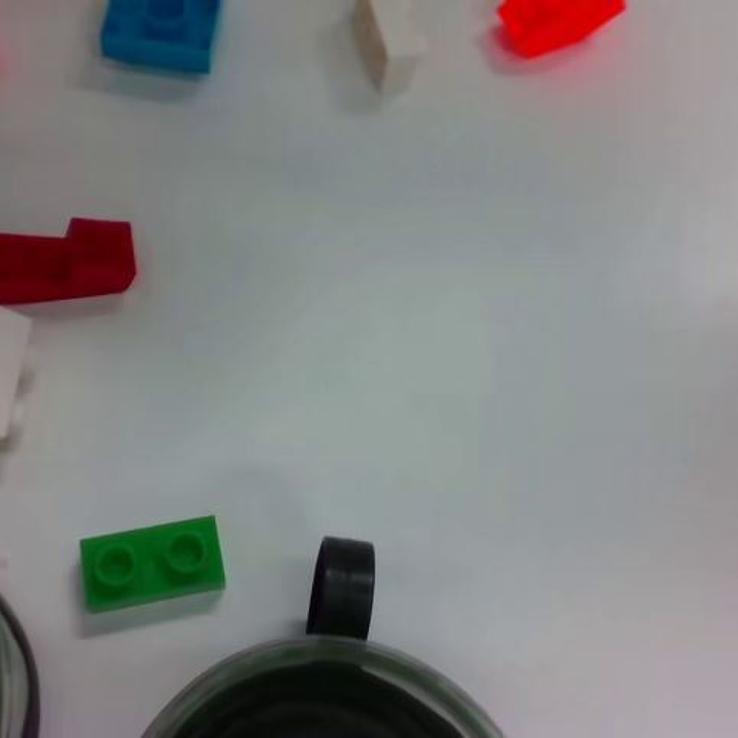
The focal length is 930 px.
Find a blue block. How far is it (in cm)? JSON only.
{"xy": [166, 34], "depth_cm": 27.0}
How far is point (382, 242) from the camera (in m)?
0.259
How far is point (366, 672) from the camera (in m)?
0.182
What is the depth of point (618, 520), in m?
0.231
